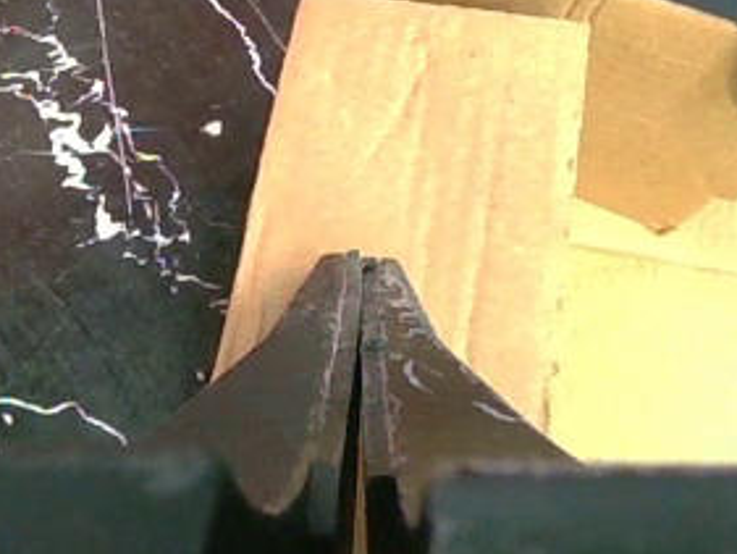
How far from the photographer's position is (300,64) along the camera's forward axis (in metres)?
0.166

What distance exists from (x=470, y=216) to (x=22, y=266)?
0.133m

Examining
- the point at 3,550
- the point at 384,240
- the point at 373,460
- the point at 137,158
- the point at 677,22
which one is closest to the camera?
the point at 3,550

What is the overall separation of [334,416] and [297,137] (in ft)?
0.262

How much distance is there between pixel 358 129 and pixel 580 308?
0.366 ft

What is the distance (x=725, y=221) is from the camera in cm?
26.6

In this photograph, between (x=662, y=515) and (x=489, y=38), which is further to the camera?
(x=489, y=38)

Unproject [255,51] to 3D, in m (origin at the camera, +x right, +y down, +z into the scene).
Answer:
(-0.030, -0.061, 0.270)

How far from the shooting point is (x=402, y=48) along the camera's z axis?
167mm

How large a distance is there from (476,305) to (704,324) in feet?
0.404

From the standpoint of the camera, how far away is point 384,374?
9.9 cm

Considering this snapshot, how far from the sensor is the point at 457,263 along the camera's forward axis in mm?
157

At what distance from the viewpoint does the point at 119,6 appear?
0.269 metres

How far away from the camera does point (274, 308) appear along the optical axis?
0.154m

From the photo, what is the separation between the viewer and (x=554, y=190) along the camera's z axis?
0.160 metres

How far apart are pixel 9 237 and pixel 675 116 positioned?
0.157 metres

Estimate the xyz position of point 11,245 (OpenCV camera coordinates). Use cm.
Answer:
(-8.6, -0.8, 24.8)

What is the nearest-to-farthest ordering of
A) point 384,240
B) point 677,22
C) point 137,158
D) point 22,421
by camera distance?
point 384,240
point 677,22
point 22,421
point 137,158

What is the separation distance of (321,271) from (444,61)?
0.050 metres

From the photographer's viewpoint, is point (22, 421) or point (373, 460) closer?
point (373, 460)

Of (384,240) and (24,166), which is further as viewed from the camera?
(24,166)

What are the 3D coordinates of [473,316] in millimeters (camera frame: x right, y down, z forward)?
(16, 6, 154)

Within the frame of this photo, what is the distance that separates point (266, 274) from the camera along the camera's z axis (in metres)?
0.155
